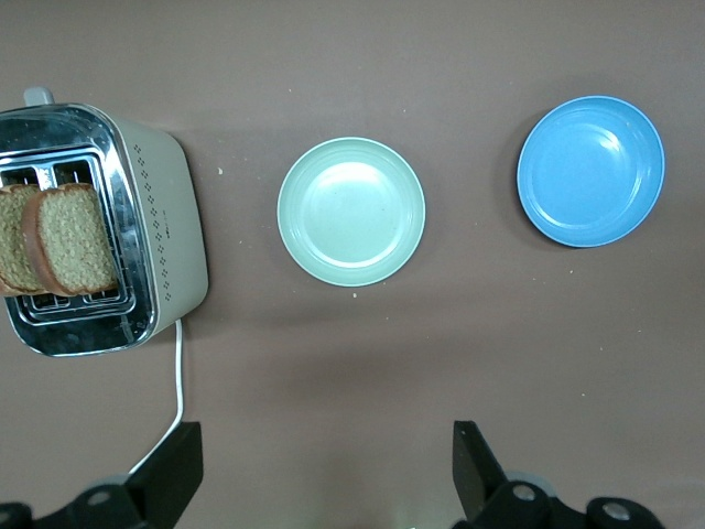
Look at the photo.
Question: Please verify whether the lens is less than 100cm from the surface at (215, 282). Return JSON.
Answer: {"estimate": true}

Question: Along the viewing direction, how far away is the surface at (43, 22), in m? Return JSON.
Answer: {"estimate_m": 0.555}

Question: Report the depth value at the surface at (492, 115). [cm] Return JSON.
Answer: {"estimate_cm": 57.5}

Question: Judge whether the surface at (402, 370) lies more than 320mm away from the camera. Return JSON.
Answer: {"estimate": true}

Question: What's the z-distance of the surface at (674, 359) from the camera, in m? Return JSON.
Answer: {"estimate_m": 0.634}

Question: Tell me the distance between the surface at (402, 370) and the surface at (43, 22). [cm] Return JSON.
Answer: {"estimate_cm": 67.8}

